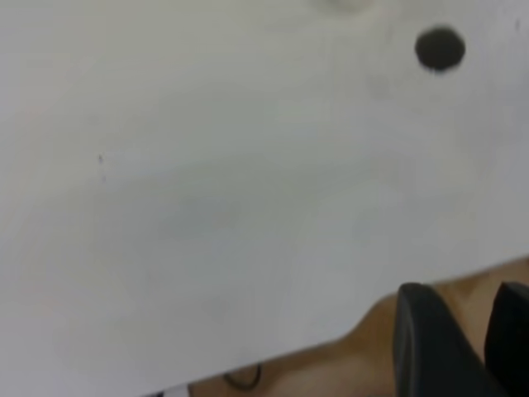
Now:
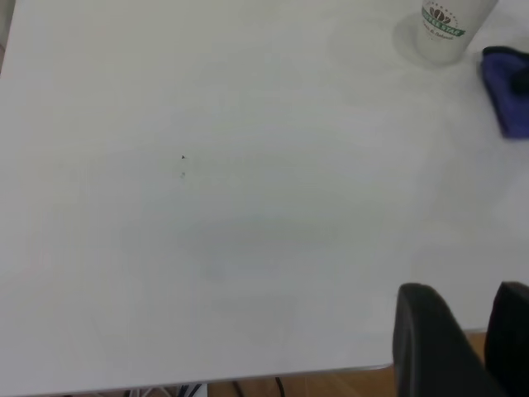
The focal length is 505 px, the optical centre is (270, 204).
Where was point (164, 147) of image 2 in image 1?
[78, 150]
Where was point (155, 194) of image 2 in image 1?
[79, 203]
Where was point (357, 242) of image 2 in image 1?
[297, 217]
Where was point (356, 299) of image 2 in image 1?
[304, 276]
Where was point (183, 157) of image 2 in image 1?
[100, 159]
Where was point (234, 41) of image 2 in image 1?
[134, 18]
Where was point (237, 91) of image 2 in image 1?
[147, 74]
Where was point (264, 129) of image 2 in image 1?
[184, 112]
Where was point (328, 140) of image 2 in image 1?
[252, 114]
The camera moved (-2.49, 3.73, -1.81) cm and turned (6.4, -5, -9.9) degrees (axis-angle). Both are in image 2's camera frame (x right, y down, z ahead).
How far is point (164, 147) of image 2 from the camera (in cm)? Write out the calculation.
Same point in image 1: (78, 150)
Lens distortion: small
Without the rotation = (78, 150) rotated by (-6.4, 5, 9.9) degrees = (135, 180)
Parallax in y = 180 − 147 = 33 px
Pixels from centre = 180 − 204 = -24 px
Depth = (focal length × move down − pixels from centre × move ahead) / parallax = (505 × 3.73 − (-24) × (-1.81)) / 33 = (1883.65 − 43.44) / 33 = 1840.21 / 33 = 55.8 cm
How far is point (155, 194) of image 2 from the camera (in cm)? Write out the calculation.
Same point in image 1: (79, 203)
Lens distortion: small
Without the rotation = (79, 203) rotated by (-6.4, 5, 9.9) degrees = (125, 230)
Parallax in y = 230 − 194 = 36 px
Pixels from centre = 230 − 204 = 26 px
Depth = (focal length × move down − pixels from centre × move ahead) / parallax = (505 × 3.73 − 26 × (-1.81)) / 36 = (1883.65 − (-47.06)) / 36 = 1930.71 / 36 = 53.6 cm
